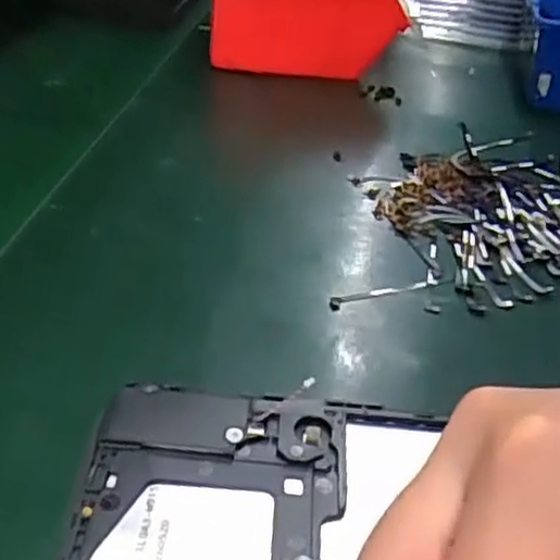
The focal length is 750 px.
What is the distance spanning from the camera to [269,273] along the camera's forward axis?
32.9 centimetres

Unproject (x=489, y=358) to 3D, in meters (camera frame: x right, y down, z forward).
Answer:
(0.080, 0.030, 0.285)

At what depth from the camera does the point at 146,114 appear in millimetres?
440

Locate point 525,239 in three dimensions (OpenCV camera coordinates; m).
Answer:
(0.117, -0.019, 0.355)

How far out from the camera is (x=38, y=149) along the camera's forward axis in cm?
119.6

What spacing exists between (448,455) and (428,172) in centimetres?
27.1

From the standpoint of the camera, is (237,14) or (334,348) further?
(237,14)

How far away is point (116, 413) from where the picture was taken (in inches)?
8.34

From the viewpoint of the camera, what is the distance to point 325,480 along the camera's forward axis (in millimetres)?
204

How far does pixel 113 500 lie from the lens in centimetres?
19.4

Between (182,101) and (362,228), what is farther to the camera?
(182,101)

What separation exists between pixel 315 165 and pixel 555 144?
212 mm

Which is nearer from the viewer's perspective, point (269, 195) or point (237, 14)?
point (269, 195)

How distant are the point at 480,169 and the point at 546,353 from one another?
157mm

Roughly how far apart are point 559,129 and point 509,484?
16.74 inches

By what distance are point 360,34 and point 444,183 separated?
0.14 m

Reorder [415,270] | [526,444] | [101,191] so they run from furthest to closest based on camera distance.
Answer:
[101,191], [415,270], [526,444]

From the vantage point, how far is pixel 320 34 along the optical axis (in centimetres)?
47.3

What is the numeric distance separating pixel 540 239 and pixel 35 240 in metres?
0.23

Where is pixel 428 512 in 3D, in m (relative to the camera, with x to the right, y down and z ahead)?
(0.029, 0.046, 0.149)

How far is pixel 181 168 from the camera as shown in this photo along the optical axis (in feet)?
1.29

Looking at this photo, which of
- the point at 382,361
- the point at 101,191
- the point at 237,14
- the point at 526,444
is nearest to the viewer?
the point at 526,444

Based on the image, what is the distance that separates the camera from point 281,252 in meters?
0.34
